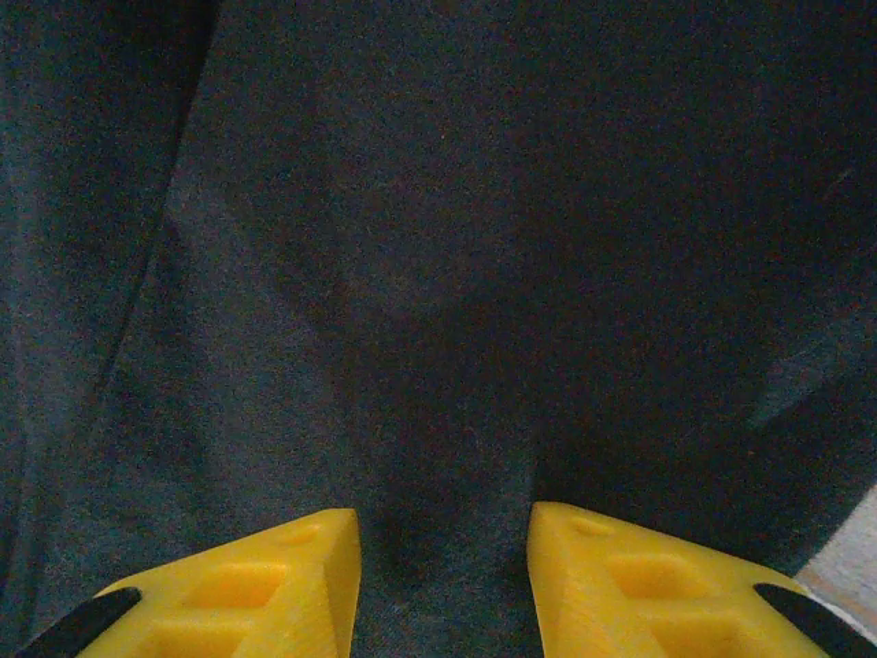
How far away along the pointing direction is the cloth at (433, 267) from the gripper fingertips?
1.8 cm
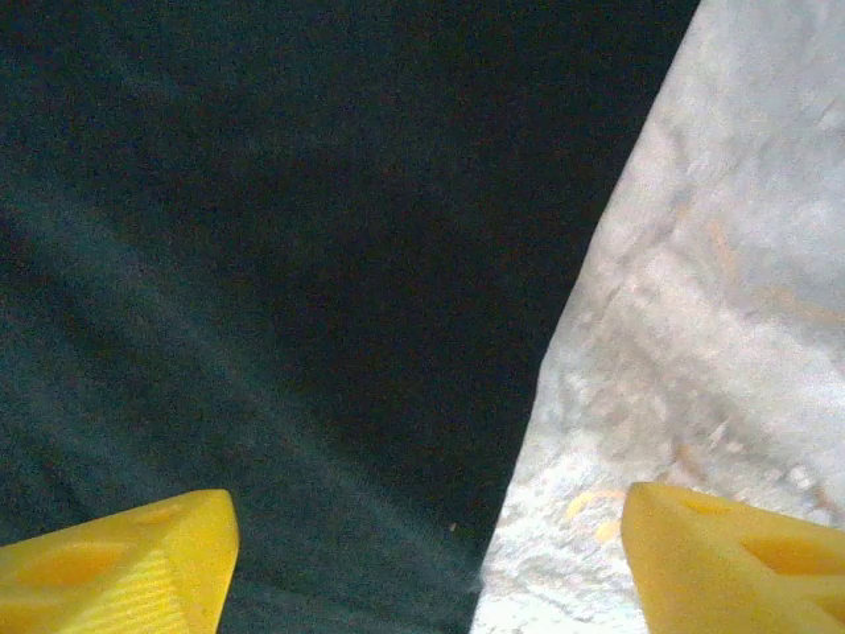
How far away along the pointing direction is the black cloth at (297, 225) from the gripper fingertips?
3.9 cm
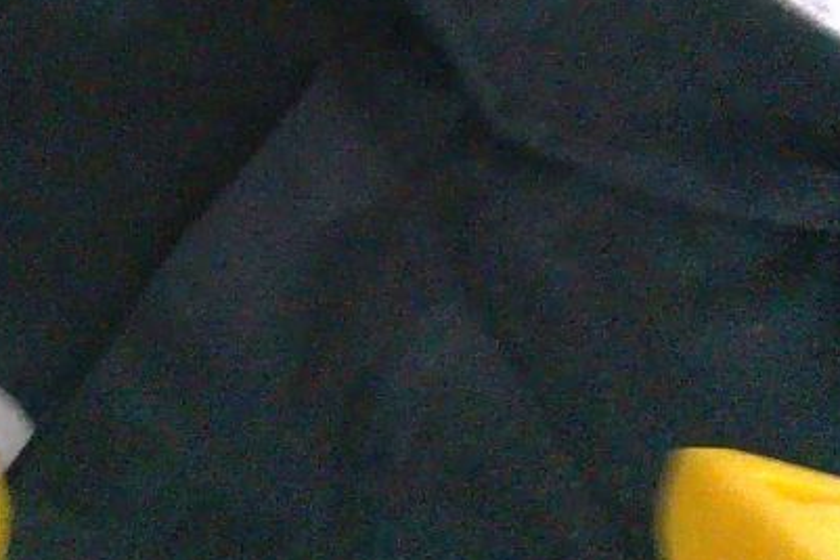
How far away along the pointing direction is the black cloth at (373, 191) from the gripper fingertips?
7.9 cm
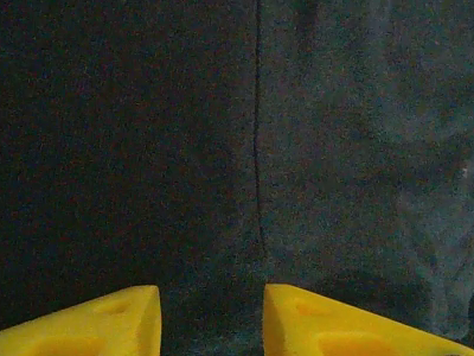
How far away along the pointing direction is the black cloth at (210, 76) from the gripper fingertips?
3.1 cm
